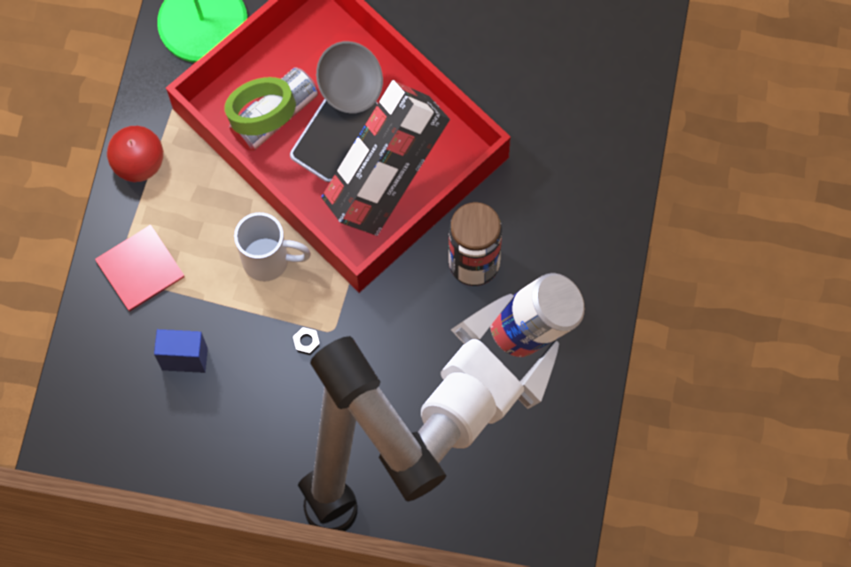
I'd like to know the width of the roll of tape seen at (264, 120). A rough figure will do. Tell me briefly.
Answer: Approximately 0.1 m.
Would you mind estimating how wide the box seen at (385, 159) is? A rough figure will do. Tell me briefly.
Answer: I'd estimate 0.1 m.
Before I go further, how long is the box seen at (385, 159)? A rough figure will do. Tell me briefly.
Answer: Roughly 0.2 m.
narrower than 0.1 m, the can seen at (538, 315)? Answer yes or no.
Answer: yes
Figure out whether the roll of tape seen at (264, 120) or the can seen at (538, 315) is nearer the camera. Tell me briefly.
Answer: The can is nearer the lens.
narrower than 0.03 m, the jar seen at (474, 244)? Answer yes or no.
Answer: no
